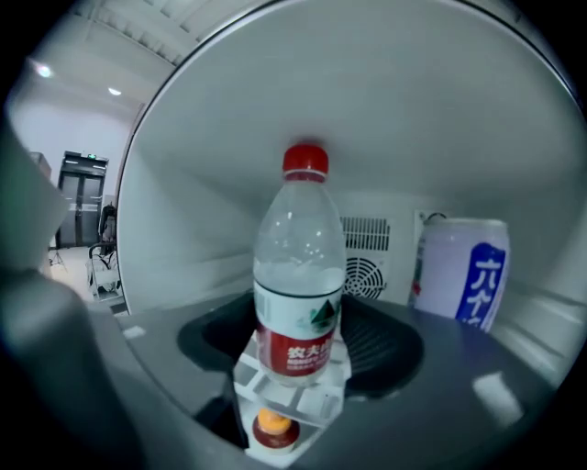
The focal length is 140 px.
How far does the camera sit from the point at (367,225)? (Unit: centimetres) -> 18.9 centimetres
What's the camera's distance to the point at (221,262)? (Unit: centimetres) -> 17.5 centimetres
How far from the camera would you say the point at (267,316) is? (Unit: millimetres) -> 74 millimetres
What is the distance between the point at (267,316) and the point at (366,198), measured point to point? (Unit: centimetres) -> 18.6 centimetres
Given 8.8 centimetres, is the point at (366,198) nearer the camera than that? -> nope
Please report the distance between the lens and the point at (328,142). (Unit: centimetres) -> 7.8 centimetres
